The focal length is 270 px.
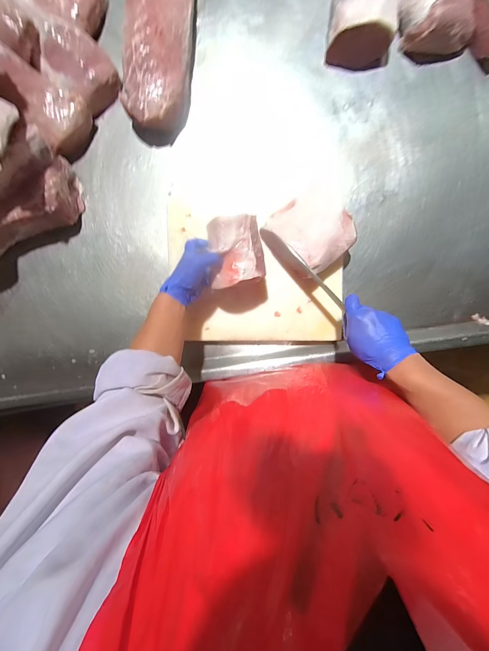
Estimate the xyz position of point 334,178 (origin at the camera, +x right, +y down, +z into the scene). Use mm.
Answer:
(195, -320, 576)

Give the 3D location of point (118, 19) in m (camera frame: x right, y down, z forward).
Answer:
(-0.286, -0.694, 0.602)

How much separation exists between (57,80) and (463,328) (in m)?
1.021

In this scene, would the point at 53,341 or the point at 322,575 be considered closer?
the point at 322,575

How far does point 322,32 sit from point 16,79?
63.4 cm

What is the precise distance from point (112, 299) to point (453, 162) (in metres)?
0.803

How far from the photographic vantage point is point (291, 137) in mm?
587

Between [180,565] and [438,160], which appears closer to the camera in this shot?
[180,565]

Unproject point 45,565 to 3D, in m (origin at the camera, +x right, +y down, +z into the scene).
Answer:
(-0.122, 0.148, 0.164)

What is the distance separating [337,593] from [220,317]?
0.476 metres

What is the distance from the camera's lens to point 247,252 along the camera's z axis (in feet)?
1.542

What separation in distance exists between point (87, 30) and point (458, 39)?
0.775 meters

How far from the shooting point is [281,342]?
23.42 inches

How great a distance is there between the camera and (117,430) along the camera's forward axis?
0.290m

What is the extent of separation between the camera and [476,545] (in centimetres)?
16.2

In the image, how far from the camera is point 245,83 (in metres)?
0.597

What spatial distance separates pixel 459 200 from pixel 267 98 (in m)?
0.473

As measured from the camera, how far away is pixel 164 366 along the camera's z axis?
370 mm

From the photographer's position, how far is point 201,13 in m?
0.589

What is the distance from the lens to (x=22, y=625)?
0.139 meters
